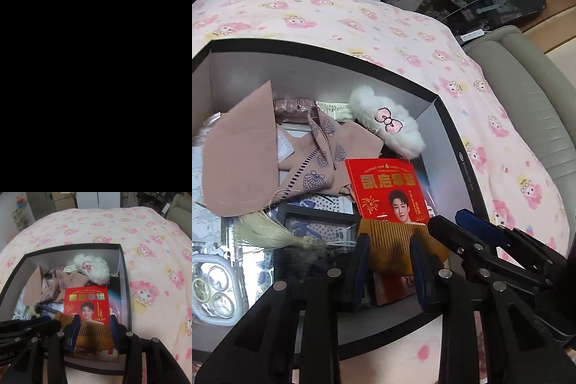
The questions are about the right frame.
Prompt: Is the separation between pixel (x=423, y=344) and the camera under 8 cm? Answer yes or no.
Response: No

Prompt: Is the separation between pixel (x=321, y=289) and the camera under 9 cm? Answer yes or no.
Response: Yes

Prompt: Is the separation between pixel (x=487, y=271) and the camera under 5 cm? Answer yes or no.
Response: No

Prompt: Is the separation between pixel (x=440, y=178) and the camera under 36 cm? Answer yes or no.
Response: Yes

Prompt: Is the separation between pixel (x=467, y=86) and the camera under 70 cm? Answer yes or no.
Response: Yes

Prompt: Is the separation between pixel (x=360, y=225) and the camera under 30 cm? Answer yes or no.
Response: Yes

